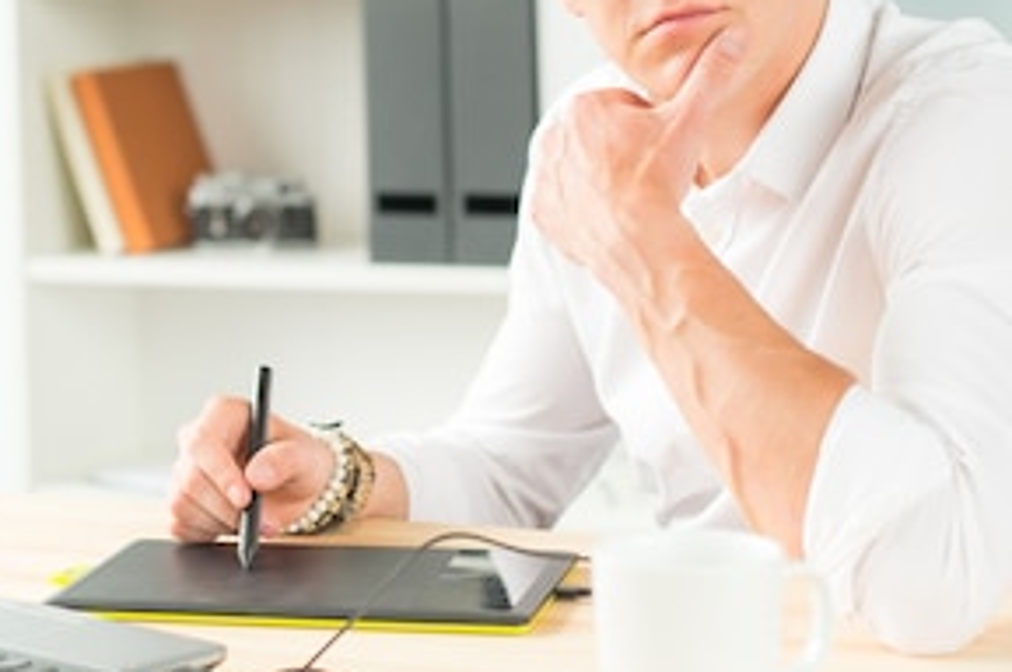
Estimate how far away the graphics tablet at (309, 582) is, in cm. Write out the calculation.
Edges: (64, 582), (560, 585)
Real size ~ 29.2 cm
Apparent size = sqrt((560 - 64)**2 + (585 - 582)**2) = 496 px
Focal length ~ 2740 px
Distance from the camera = focal length * real size / apparent size = 2740 * 29.2 / 496 = 161.3 cm
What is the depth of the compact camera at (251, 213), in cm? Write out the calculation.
Edges: (186, 207), (316, 211)
Real size ~ 15.5 cm
Apparent size = sqrt((316 - 186)**2 + (211 - 207)**2) = 130 px
Distance from the camera = focal length * real size / apparent size = 2740 * 15.5 / 130 = 326.7 cm
